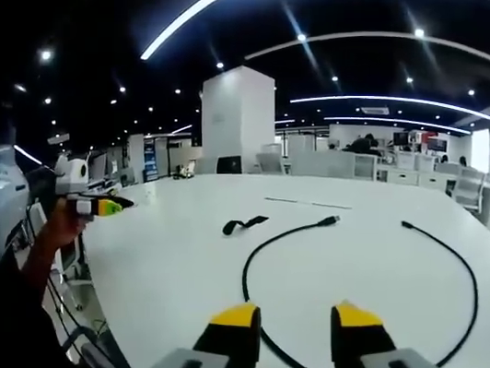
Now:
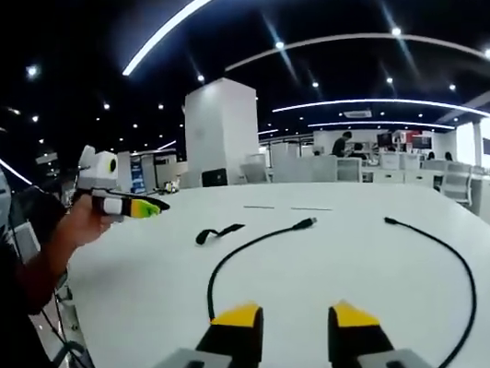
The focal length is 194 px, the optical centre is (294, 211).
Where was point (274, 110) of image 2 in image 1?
[292, 100]
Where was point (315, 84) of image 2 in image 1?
[334, 78]
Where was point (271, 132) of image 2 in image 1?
[287, 122]
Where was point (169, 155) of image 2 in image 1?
[183, 139]
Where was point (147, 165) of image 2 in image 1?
[161, 148]
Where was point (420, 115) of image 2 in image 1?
[437, 117]
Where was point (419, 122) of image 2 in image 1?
[436, 123]
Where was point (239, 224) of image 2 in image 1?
[263, 216]
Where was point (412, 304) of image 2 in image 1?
[423, 303]
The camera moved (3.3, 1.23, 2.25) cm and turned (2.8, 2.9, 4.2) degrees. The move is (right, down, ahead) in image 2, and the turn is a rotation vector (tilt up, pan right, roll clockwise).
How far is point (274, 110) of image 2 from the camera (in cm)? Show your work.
Same point in image 1: (292, 100)
Lens distortion: too large to triangulate
Depth by eye ≈ 496.6 cm
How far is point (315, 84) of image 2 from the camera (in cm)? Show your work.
Same point in image 1: (334, 78)
Lens distortion: too large to triangulate
Depth by eye ≈ 360.5 cm
